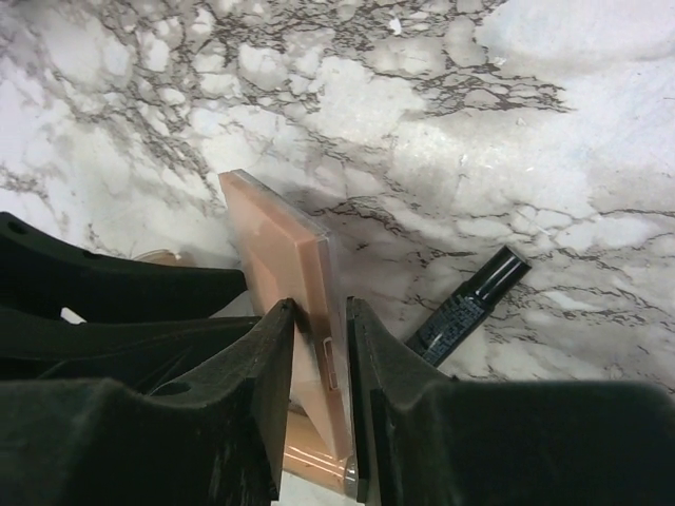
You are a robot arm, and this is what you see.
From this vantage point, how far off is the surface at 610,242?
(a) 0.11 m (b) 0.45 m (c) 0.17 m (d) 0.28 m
c
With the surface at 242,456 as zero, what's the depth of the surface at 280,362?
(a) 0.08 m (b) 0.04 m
b
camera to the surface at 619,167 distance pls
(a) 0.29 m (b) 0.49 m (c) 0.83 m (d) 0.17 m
d
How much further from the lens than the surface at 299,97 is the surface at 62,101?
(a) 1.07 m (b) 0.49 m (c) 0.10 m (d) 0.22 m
c
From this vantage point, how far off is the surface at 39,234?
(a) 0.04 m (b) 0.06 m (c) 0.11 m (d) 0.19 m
d
